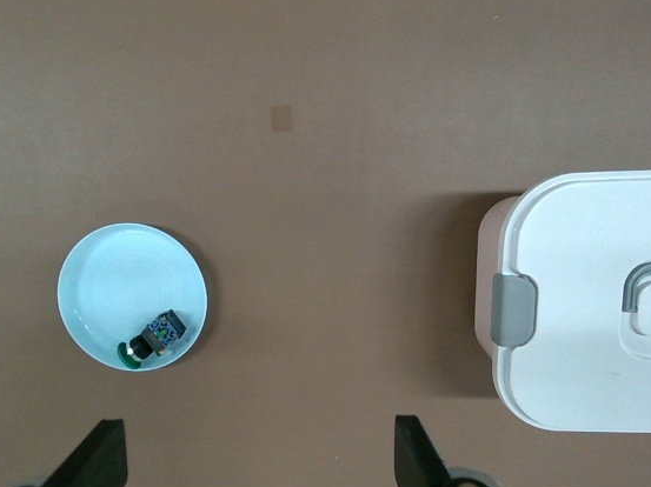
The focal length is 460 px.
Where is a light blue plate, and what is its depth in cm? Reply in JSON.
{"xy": [127, 273], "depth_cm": 56.4}
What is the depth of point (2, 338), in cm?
58.8
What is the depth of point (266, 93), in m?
0.529
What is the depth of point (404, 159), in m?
0.532
